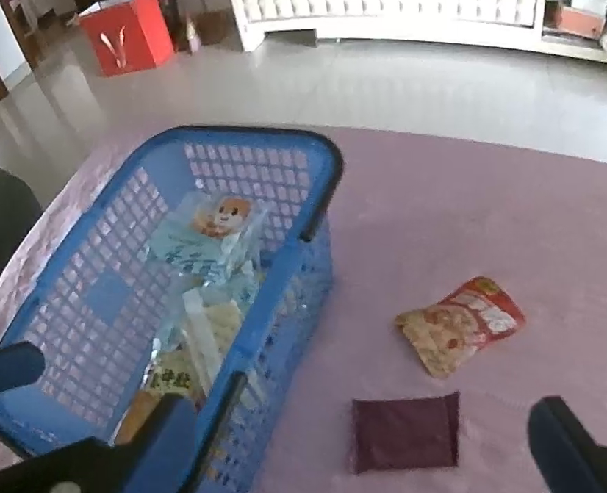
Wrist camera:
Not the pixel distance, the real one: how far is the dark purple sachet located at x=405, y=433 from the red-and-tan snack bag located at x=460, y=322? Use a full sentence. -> The real-world distance between the dark purple sachet located at x=405, y=433 and the red-and-tan snack bag located at x=460, y=322 is approximately 3.6 inches.
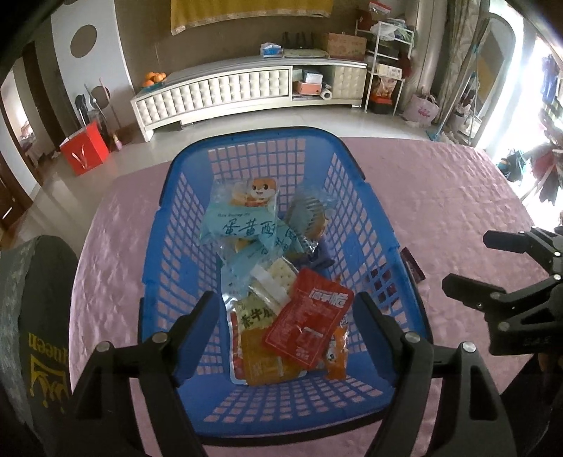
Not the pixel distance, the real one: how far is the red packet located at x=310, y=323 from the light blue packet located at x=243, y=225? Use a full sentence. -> The real-world distance between the red packet located at x=310, y=323 and the light blue packet located at x=243, y=225 is approximately 4.4 inches.
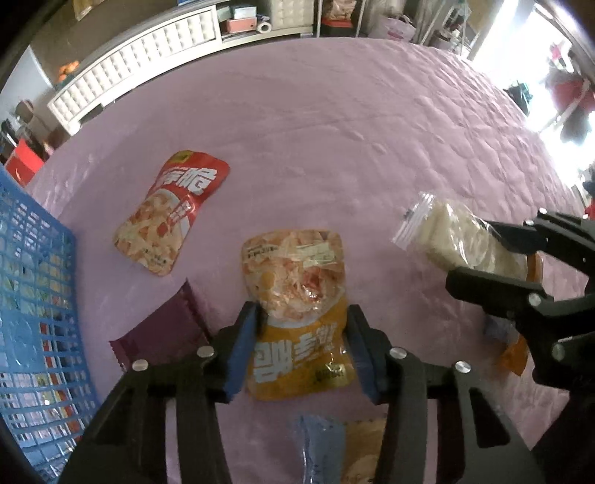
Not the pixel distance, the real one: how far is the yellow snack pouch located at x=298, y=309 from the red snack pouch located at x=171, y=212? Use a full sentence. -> The real-world distance between the yellow snack pouch located at x=298, y=309 and the red snack pouch located at x=171, y=212 is approximately 3.8 inches.
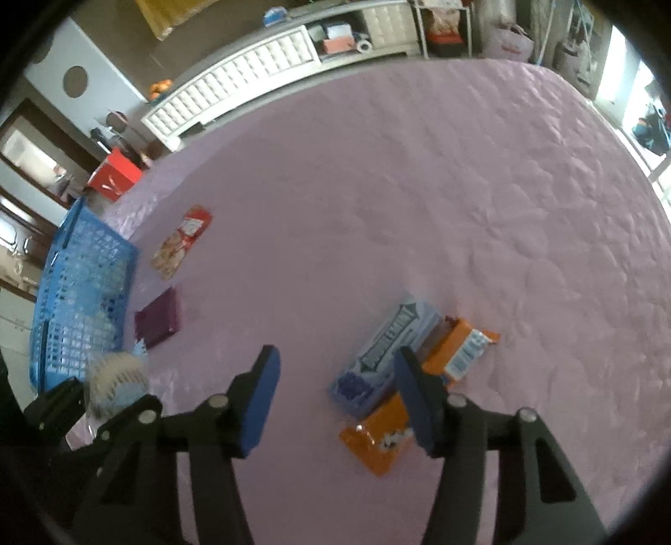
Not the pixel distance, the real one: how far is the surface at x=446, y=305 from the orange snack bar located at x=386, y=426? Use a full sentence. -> The real-world distance between the surface at x=446, y=305 and the orange snack bar located at x=386, y=426 is approximately 3.1 inches.
